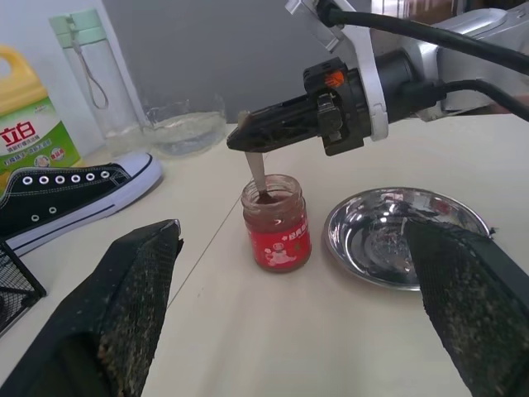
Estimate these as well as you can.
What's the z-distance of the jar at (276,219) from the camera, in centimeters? roughly 26.0 centimeters
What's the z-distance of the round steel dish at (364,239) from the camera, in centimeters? roughly 30.5 centimeters
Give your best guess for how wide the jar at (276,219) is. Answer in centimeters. roughly 5.2 centimeters
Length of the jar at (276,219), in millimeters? roughly 87 millimeters
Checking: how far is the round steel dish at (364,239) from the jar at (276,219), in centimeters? roughly 9.8 centimeters
